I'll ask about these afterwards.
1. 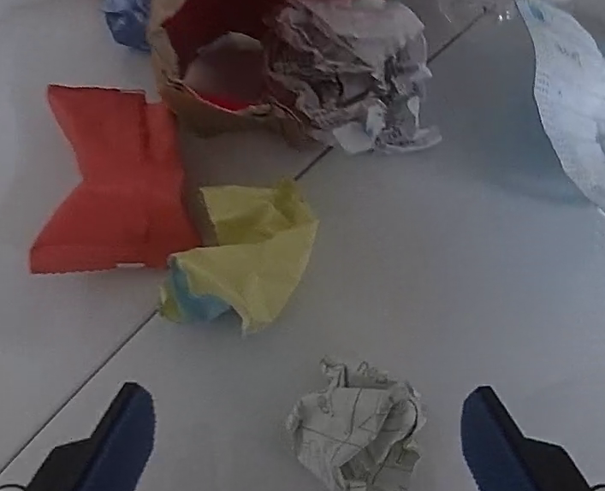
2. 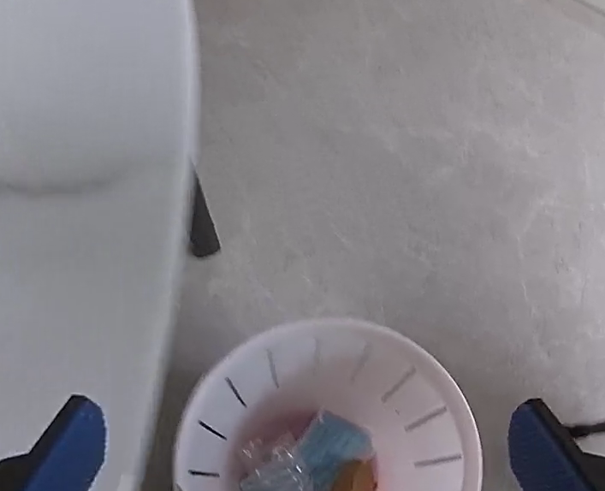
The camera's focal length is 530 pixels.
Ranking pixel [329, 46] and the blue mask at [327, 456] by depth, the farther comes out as pixel [329, 46].
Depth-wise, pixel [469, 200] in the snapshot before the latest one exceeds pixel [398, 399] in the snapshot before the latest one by 0.055 m.
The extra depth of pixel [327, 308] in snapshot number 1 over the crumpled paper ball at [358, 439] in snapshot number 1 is 0.039 m.
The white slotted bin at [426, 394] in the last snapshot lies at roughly 0.461 m from the camera.
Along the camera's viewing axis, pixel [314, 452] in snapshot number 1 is 0.135 m out.
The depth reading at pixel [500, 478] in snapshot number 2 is 0.882 m.
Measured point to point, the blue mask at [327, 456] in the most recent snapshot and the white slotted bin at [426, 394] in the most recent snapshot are 0.203 m apart.
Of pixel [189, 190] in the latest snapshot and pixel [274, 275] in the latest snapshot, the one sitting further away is pixel [274, 275] in the latest snapshot.
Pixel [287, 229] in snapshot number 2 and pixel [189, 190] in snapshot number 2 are 0.840 m apart.
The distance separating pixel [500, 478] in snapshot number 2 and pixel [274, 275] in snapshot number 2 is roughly 0.596 m.
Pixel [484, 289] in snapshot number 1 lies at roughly 0.167 m from the camera.
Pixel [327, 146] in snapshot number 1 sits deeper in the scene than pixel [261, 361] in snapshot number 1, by 0.031 m.
